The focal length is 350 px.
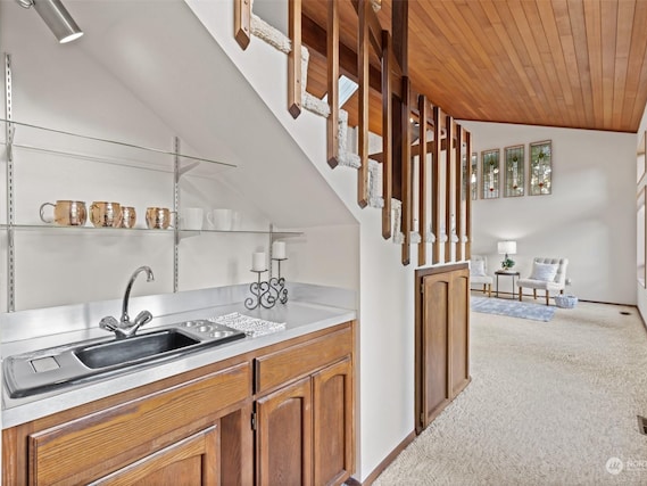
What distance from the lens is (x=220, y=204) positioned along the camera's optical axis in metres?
2.03

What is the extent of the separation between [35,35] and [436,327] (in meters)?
2.66

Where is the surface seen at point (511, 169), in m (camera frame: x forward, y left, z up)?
(8.06, -4.30, 1.69)

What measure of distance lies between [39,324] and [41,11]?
1133mm

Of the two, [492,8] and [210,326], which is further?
[492,8]

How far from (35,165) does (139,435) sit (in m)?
1.13

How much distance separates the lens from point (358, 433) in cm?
185

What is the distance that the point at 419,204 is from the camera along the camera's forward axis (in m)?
2.38

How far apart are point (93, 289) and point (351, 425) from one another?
4.57ft

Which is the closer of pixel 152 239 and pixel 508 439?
pixel 152 239

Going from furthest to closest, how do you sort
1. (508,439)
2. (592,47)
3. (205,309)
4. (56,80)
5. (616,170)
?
1. (616,170)
2. (592,47)
3. (508,439)
4. (205,309)
5. (56,80)

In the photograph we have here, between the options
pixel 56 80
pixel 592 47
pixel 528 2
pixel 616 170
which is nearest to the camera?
pixel 56 80

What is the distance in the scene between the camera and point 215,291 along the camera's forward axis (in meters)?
2.00

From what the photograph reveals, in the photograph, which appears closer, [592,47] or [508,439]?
[508,439]

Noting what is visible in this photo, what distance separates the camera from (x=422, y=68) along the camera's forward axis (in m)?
4.31

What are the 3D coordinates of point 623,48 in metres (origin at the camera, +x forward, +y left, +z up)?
(3.30, -2.83, 1.83)

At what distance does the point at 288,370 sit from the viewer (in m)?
1.51

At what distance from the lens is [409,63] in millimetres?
4129

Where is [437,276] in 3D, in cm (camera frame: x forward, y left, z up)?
(251, -81, -24)

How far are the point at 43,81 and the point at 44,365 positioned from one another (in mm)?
1127

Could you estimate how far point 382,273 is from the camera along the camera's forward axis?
200cm

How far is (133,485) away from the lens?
1.05 m

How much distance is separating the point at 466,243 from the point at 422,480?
1905 mm
